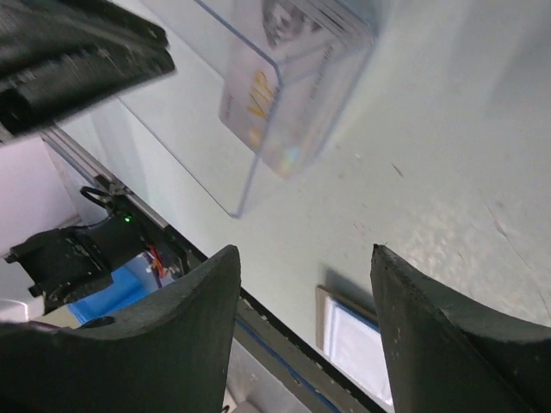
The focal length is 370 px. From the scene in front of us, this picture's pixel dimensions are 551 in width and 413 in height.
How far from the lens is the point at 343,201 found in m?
0.222

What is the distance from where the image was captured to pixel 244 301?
420 mm

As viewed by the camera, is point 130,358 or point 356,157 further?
point 356,157

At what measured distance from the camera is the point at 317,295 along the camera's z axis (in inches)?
11.71

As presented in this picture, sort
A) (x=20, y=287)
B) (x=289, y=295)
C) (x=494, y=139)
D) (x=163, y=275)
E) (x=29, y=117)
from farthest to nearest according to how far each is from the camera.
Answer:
(x=163, y=275) > (x=20, y=287) > (x=289, y=295) > (x=29, y=117) > (x=494, y=139)

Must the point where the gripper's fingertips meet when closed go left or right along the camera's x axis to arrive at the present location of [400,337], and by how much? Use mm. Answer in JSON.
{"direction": "right", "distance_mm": 22}

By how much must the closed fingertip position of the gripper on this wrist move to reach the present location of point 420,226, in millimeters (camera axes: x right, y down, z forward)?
(64, -7, 41)

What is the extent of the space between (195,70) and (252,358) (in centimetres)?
39.1

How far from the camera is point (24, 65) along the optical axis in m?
0.165

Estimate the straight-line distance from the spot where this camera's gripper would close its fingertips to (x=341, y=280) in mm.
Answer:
129

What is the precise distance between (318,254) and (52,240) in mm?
345

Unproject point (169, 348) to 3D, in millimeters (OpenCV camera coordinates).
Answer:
(-20, 28, 73)

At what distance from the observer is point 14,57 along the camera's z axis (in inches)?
6.36

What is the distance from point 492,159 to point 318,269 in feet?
0.526

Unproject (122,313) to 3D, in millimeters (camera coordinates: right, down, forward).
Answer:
(-33, 23, 83)

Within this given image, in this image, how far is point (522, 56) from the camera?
0.393 ft

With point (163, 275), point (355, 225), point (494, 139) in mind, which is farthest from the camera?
point (163, 275)

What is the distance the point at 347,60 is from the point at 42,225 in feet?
2.702

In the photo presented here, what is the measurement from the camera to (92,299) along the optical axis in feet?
2.323

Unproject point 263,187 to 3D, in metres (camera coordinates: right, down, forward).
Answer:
(-0.008, -0.014, 0.275)

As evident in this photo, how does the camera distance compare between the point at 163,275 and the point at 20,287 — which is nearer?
the point at 20,287

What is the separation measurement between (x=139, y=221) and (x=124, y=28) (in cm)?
36.5

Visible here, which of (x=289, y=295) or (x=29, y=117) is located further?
(x=289, y=295)

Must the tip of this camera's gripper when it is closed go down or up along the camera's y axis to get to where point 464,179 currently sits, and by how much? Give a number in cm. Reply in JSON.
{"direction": "up", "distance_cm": 3.0}

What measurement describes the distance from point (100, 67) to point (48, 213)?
2.427ft

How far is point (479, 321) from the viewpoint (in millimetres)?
70

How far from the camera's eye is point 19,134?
17.3cm
